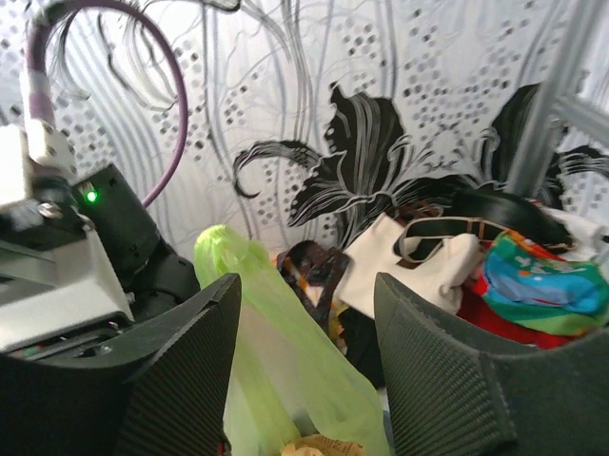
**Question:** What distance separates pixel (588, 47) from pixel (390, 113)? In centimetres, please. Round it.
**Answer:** Approximately 33 cm.

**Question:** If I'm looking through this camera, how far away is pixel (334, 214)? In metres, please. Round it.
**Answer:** That's 0.84 m.

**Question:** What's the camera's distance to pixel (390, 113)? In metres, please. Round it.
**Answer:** Somewhere near 0.69 m.

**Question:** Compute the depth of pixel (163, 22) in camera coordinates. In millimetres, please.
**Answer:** About 557 mm from the camera.

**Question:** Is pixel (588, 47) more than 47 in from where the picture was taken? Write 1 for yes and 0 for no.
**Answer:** 0

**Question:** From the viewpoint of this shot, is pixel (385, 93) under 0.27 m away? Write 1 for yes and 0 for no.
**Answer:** 0

